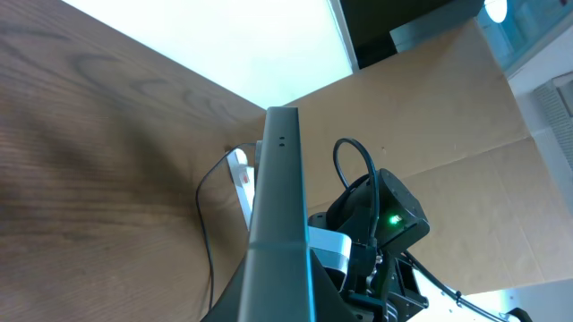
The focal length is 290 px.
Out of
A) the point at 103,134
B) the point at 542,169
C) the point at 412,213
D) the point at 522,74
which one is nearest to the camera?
the point at 412,213

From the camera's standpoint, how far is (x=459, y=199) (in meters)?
0.92

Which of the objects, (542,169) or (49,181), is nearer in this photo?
(49,181)

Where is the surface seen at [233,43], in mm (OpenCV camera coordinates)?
(-127, -270, 661)

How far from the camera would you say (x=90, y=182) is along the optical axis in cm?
36.9

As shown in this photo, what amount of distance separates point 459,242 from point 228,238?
731 millimetres

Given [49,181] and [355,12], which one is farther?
[355,12]

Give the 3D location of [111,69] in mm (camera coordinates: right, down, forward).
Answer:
(-286, -149, 466)

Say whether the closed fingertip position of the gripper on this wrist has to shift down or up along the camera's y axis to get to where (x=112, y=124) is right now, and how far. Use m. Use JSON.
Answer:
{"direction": "up", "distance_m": 0.089}

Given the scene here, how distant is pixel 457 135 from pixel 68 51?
1003 millimetres

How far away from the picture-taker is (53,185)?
0.33m

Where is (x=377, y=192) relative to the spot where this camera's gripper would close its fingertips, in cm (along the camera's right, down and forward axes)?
(7.8, -0.6, 16.0)

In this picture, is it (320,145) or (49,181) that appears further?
(320,145)

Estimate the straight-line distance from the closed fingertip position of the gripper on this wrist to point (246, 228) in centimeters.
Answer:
62.4

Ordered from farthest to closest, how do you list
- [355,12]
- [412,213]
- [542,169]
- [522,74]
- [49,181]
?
[522,74]
[542,169]
[355,12]
[49,181]
[412,213]

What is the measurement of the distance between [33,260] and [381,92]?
3.263ft

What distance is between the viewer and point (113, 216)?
38.2 cm

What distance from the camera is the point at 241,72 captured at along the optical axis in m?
0.81

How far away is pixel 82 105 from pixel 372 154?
84.9 centimetres

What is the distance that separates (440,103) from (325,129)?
39.2 cm

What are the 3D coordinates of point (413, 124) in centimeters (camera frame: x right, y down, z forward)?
(41.8, -12.4, 97.6)

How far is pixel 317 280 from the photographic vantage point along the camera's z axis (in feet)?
0.23

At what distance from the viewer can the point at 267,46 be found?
0.72 metres

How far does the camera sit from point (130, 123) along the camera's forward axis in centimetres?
46.5

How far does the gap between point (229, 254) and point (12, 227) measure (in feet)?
1.22

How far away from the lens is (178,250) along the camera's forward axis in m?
0.47

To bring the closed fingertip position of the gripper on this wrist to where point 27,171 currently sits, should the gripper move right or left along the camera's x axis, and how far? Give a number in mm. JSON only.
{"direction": "left", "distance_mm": 278}
